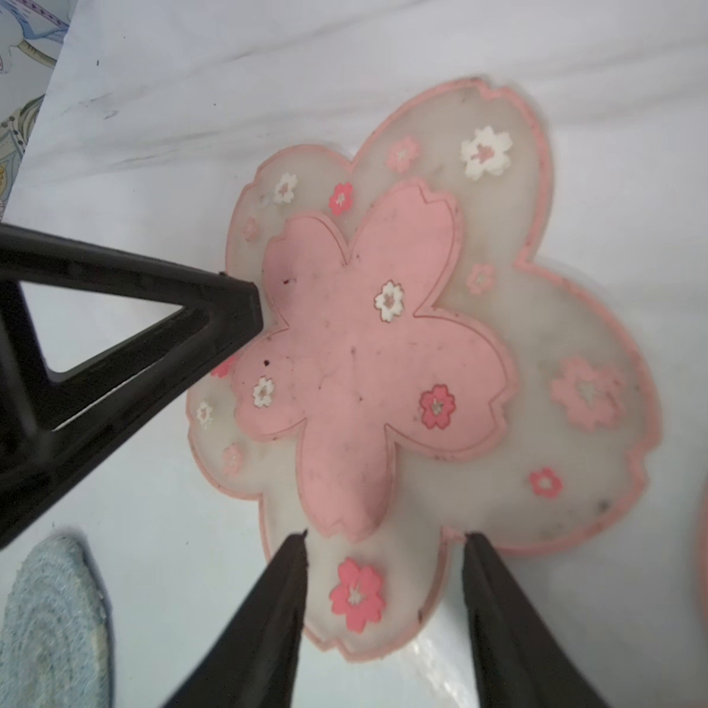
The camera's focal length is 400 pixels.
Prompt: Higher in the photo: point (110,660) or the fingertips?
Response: the fingertips

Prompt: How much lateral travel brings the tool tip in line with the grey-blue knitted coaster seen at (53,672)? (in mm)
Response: left by 160 mm

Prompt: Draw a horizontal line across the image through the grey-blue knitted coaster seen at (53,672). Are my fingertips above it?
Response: yes

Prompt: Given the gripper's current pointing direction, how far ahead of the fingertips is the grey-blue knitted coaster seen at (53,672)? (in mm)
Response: ~40 mm

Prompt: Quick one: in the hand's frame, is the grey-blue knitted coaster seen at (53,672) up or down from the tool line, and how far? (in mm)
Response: down by 132 mm

